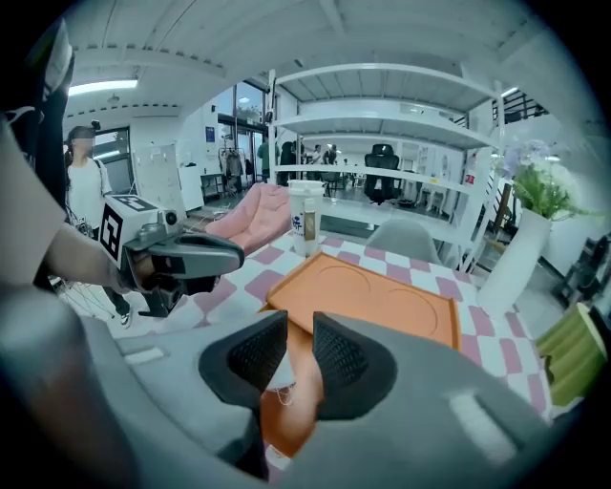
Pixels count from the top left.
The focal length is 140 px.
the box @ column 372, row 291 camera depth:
0.19 m
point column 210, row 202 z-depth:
3.55 m
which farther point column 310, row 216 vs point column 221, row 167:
point column 221, row 167
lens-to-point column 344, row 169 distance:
1.08 m
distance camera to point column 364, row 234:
1.88 m
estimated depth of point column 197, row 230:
2.25 m
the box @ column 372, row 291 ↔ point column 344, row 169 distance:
1.13 m
